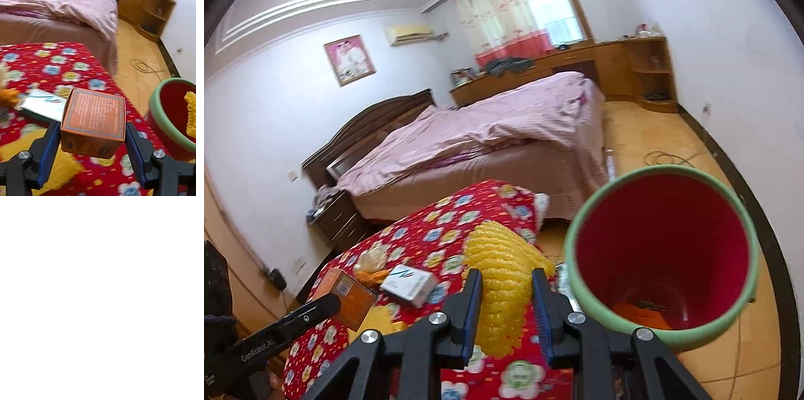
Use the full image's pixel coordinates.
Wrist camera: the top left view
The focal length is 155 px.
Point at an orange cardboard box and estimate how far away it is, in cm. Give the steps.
Pixel: (93, 123)
Edge pixels: (61, 118), (125, 129)
Span in pixels = sqrt((125 - 61)**2 + (129 - 118)**2) = 65 px
Actual span ~ 4.7 cm
Depth = focal length * actual span / span in pixels = 155 * 4.7 / 65 = 11.2 cm
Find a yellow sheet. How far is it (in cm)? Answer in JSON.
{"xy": [64, 171], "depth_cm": 16.2}
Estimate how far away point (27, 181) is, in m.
0.061
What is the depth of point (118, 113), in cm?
12.0
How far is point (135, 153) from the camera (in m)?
0.083
